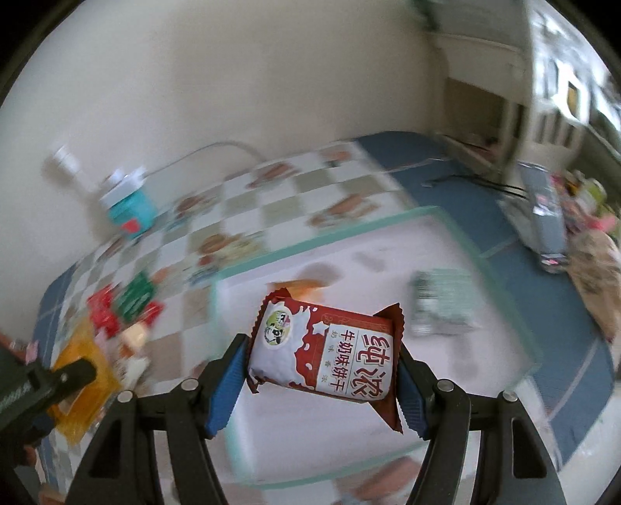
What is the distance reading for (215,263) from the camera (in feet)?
1.04

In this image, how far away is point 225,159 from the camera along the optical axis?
1.448 ft

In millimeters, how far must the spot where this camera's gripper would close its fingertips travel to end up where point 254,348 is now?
39

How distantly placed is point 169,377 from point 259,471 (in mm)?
151

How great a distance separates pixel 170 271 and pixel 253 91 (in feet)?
1.19

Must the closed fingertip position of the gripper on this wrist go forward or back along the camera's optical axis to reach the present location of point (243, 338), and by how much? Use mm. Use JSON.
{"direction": "back", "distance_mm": 23}

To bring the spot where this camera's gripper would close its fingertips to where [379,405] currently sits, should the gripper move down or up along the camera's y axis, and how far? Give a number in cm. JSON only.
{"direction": "down", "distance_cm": 2.2}

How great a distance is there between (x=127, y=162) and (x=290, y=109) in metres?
0.36

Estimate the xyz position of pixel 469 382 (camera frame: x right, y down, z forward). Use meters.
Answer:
(0.147, 0.104, 0.176)

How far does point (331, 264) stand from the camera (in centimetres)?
28.3

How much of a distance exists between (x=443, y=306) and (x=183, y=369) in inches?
11.30

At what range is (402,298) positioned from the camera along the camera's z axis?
0.24m

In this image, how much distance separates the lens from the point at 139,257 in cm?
36.9

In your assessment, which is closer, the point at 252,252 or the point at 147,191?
the point at 252,252

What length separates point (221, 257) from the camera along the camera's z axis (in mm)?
324

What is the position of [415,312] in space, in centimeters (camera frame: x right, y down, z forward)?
(10.4, 4.0, 23.0)

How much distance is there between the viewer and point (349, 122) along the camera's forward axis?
18.07 inches

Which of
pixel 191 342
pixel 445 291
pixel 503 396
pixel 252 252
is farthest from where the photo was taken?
pixel 252 252

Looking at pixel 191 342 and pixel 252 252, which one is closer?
pixel 191 342

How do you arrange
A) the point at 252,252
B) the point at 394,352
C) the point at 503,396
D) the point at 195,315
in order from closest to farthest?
the point at 503,396, the point at 394,352, the point at 195,315, the point at 252,252

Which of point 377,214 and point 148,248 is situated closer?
point 377,214

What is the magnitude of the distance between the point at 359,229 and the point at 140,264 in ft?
1.26

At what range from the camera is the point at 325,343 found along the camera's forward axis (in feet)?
0.33

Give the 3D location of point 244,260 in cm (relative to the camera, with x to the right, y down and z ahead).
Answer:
(-9.4, -1.7, 31.2)

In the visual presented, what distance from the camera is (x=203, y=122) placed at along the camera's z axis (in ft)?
1.19

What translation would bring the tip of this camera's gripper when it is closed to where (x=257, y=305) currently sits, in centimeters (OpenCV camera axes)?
(-6.6, 0.0, 13.5)

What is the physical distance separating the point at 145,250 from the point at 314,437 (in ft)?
1.40
